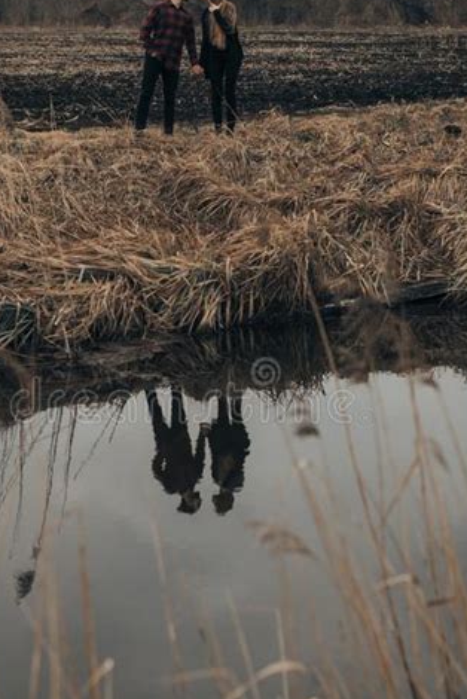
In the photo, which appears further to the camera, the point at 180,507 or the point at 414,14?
the point at 414,14

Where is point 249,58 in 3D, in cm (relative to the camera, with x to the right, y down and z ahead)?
(29, -547, 2582)

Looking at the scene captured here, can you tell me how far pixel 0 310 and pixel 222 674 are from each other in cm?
565

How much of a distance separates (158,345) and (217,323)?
0.53 metres

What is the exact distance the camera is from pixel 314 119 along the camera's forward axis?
592 inches

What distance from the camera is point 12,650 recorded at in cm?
458

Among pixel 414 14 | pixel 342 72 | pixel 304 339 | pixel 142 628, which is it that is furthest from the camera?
pixel 414 14

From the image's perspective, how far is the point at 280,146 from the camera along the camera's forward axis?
1231cm

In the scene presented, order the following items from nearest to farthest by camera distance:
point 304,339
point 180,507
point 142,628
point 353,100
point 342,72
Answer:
point 142,628
point 180,507
point 304,339
point 353,100
point 342,72

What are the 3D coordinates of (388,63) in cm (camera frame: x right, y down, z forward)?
(279, -515, 2473)

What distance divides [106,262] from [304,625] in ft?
15.5

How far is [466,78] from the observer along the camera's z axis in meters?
21.4

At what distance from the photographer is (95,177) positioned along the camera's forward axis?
36.0ft

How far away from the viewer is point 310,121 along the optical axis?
581 inches

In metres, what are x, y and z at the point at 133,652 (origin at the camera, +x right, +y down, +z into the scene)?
(-0.34, 1.01, 4.52)

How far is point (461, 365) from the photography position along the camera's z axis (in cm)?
816

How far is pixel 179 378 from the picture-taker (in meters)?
7.92

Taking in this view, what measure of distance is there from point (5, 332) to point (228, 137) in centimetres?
513

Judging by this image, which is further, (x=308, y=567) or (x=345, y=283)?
(x=345, y=283)

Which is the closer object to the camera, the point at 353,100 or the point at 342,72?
the point at 353,100

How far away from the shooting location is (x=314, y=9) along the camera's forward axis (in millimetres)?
49283

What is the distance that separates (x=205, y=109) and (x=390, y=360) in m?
9.44

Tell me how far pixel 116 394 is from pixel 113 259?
1.72 metres
